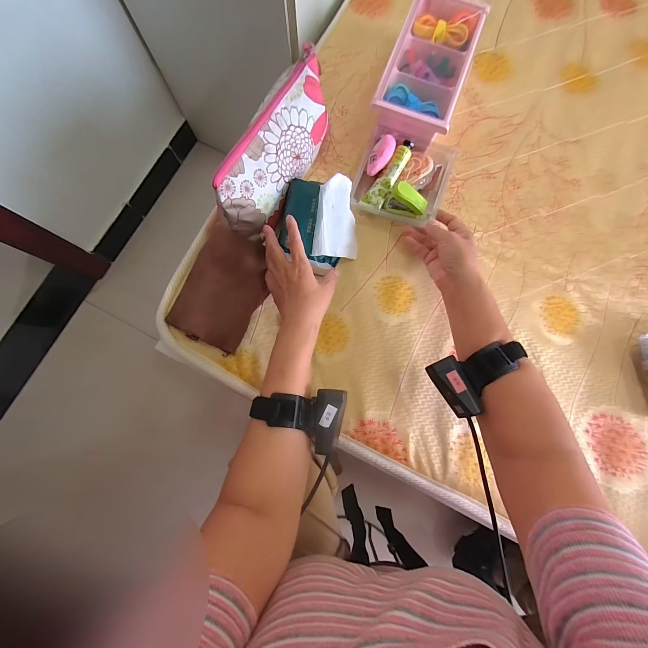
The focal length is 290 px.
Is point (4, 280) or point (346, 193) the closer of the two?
point (346, 193)

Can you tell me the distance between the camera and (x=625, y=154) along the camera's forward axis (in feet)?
1.608

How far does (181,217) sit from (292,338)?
34.06 inches

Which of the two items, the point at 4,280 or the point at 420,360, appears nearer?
the point at 420,360

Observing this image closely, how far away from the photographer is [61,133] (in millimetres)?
630

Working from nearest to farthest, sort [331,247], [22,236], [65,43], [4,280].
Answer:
[331,247] < [65,43] < [22,236] < [4,280]

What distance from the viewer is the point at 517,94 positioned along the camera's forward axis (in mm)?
503

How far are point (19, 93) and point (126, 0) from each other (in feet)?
0.978

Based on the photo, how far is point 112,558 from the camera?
97.9 centimetres

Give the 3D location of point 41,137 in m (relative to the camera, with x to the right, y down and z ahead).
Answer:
(-0.591, -0.390, 0.603)

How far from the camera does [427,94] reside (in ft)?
1.443

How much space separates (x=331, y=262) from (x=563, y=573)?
0.375 meters

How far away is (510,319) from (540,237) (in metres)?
0.147

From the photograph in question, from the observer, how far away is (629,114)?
0.506 m

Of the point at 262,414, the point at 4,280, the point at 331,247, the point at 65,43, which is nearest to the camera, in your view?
the point at 262,414

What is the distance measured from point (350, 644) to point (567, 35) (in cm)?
92.6

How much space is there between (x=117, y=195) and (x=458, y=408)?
96.6 cm

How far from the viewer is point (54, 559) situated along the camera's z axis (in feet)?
2.874

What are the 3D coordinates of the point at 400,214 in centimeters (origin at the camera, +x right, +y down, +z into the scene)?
(12.3, -17.6, 46.2)

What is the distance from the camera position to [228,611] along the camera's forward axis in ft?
0.644

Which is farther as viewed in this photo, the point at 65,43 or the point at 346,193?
the point at 65,43

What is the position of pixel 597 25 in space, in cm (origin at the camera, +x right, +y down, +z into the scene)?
(50.6, -55.2, 53.4)

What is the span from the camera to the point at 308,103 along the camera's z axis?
39.4cm
